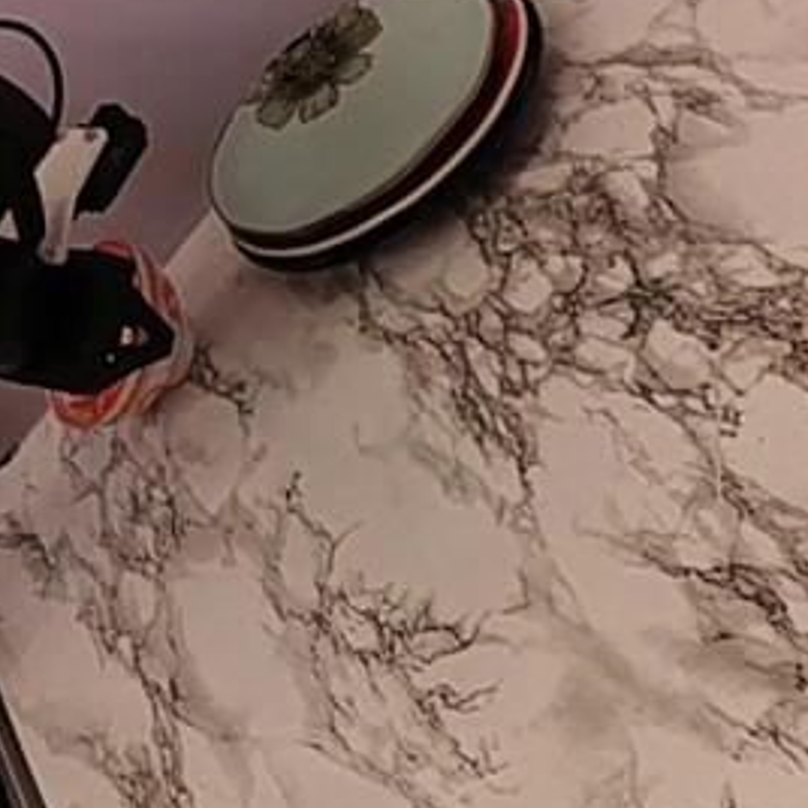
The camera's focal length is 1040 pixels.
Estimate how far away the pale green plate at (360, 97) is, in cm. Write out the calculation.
Physical size ≈ 19.9 cm
Edges: (211, 205), (493, 8)
Size in the image = √((493 − 211)² + (205 − 8)²) = 344 px
Depth = focal length × physical size / size in the image = 1040 × 19.9 / 344 = 60.2 cm
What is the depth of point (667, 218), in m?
0.458
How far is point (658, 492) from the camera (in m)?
0.386
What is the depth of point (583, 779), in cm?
33.9
